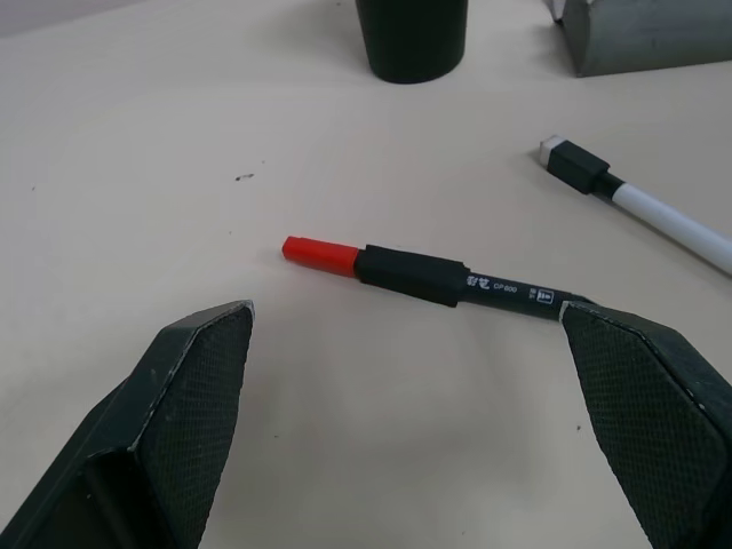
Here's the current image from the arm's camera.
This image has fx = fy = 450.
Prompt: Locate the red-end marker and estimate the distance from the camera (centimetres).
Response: (429,276), 16.8 cm

